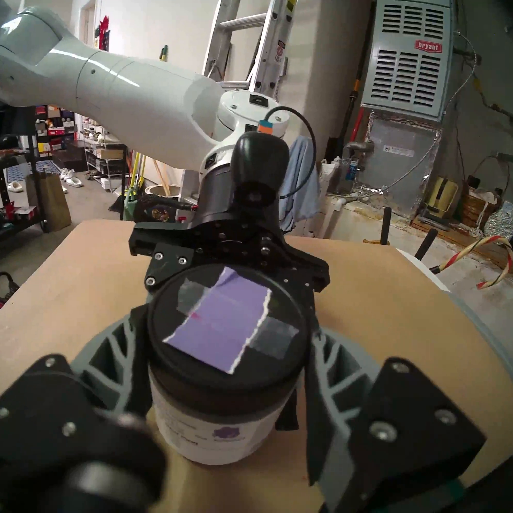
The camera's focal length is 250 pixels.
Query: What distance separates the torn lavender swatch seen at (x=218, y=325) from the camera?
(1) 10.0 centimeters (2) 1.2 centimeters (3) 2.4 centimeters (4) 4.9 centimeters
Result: 1
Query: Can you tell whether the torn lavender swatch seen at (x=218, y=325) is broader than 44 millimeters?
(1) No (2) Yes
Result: 1
